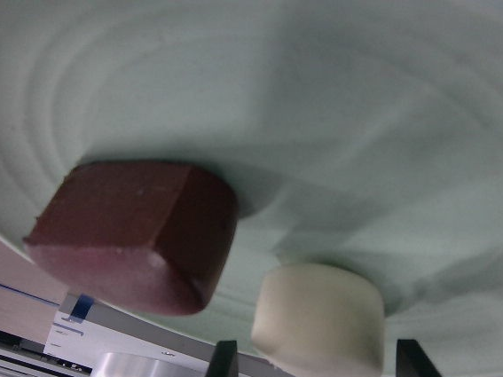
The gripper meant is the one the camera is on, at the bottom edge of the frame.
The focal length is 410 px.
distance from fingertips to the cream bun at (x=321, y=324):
2.9 centimetres
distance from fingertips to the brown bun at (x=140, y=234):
9.2 centimetres
